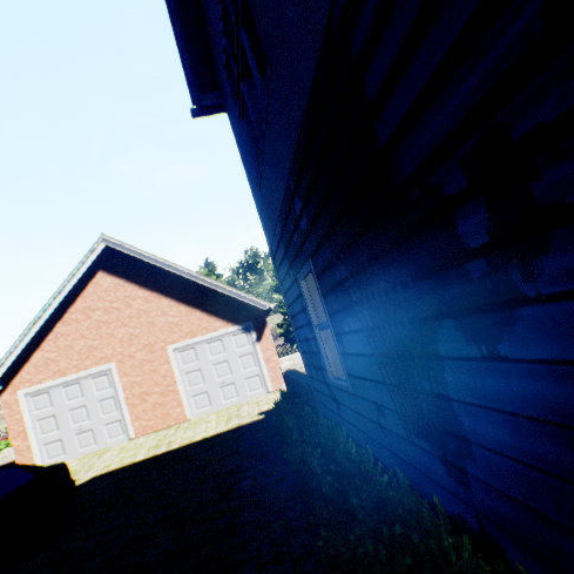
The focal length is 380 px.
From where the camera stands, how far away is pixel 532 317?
1320mm

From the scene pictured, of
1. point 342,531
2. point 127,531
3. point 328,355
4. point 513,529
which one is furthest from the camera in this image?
point 127,531

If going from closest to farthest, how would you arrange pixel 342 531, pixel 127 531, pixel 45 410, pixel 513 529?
pixel 513 529
pixel 342 531
pixel 127 531
pixel 45 410

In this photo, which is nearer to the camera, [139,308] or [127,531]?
[127,531]

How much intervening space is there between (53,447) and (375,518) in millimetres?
15071

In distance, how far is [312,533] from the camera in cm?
423

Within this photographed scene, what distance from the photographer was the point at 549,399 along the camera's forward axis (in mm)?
1332

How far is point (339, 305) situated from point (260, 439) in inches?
272

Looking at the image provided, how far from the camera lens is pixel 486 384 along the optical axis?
1688mm

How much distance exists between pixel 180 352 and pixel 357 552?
43.3 ft

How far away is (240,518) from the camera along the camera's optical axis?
5258 millimetres

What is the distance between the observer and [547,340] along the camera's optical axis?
4.19ft

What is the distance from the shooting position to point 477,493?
79.9 inches

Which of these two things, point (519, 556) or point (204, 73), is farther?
point (204, 73)

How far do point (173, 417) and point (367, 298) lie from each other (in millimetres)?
13695

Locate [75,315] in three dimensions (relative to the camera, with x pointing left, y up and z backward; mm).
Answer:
(8145, -1153, -14859)

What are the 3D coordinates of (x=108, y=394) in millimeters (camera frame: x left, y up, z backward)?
(6838, -4209, -14537)

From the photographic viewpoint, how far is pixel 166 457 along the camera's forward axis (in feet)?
35.6

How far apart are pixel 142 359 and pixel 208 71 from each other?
10858 mm

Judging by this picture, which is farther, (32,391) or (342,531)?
(32,391)

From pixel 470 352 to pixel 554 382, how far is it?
470mm

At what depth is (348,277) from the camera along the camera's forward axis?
3.14 meters

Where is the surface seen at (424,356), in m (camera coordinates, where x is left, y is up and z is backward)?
(-0.81, -0.42, -2.16)
